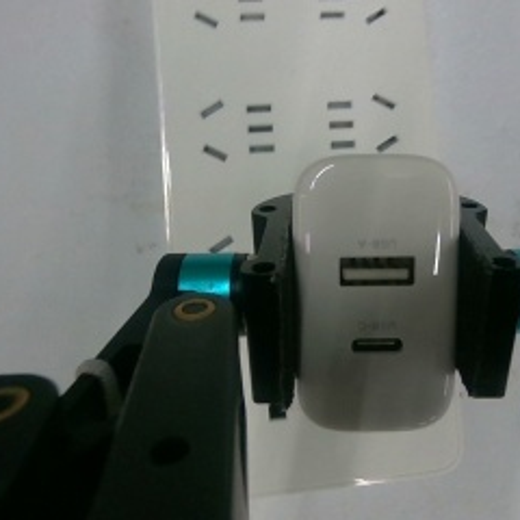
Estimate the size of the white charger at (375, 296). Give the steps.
Real span ≈ 5.7 cm
Edges: (375, 157), (375, 430)
Span in the image = 430 − 157 = 273 px
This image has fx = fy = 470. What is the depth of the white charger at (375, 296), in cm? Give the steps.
Distance from the camera = focal length × real span ÷ span in the image = 470 × 5.7 ÷ 273 = 9.8 cm
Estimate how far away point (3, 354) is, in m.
0.16
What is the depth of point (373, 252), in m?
0.09
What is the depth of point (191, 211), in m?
0.14
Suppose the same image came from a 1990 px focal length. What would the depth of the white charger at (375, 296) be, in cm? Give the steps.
Distance from the camera = focal length × real span ÷ span in the image = 1990 × 5.7 ÷ 273 = 41.5 cm
